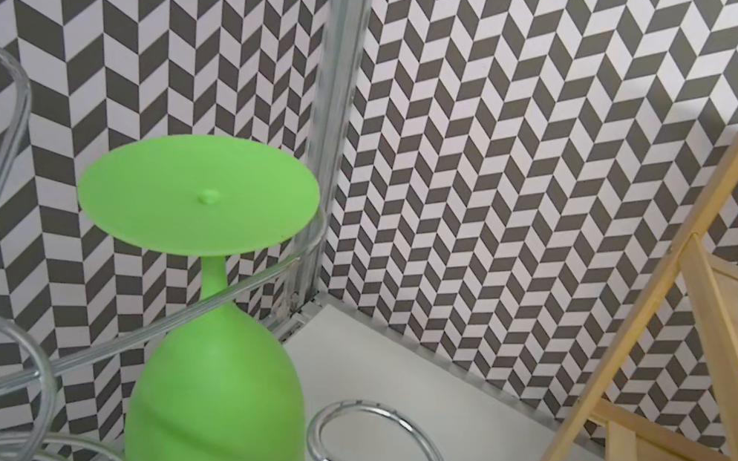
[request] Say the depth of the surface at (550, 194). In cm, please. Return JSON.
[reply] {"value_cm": 49.1}
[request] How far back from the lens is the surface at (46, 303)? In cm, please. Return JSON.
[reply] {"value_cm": 39.3}
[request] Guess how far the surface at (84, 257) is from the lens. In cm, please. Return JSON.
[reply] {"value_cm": 40.6}
